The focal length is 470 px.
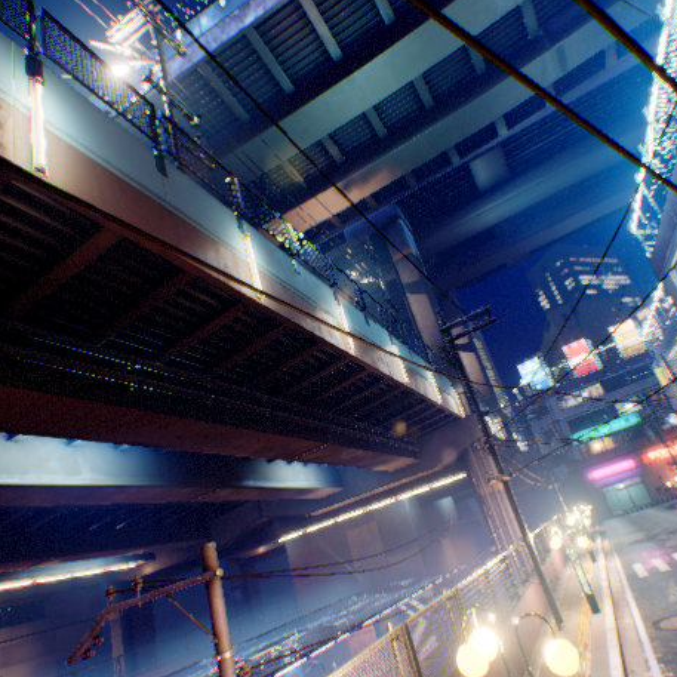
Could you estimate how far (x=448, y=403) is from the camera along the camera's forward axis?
1026 inches

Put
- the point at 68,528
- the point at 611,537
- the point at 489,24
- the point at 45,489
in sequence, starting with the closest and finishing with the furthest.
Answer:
the point at 45,489
the point at 489,24
the point at 68,528
the point at 611,537

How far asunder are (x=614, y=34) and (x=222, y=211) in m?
10.7

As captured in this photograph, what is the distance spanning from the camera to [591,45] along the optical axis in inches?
945

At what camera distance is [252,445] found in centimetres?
1659

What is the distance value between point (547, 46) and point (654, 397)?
4298 centimetres

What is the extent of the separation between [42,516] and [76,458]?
1082 cm

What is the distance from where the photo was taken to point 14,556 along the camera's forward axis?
76.3 ft

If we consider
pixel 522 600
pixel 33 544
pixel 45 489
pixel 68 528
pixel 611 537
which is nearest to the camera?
pixel 522 600

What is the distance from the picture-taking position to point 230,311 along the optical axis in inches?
456

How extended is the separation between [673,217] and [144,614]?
44.1 m

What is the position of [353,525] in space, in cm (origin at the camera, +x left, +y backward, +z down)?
(-139, -3992, 1621)

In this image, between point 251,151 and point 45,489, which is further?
point 251,151

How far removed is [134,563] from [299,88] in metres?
33.5

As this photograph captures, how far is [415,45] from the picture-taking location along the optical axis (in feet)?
72.0

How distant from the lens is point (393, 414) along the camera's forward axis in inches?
939

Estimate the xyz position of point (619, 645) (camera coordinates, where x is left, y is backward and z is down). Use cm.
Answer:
(-622, -952, 677)

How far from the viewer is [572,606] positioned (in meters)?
13.7

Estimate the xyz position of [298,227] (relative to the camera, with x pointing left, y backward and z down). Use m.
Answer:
(2.36, -30.70, -6.87)

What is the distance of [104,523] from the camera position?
27.8 metres

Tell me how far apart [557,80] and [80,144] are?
28.2 meters

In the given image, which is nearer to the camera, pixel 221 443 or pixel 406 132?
pixel 221 443

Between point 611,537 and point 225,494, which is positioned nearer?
point 225,494
